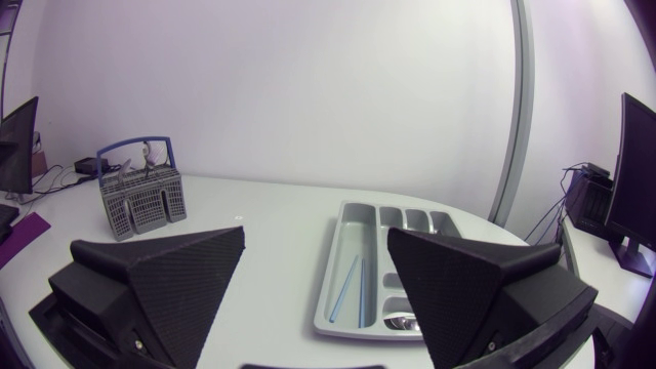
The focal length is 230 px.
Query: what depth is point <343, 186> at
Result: 829 millimetres
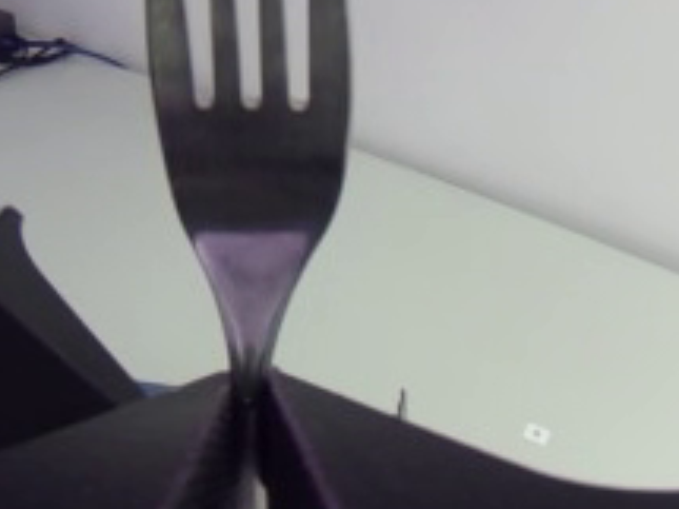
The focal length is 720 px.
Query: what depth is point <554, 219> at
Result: 729 millimetres
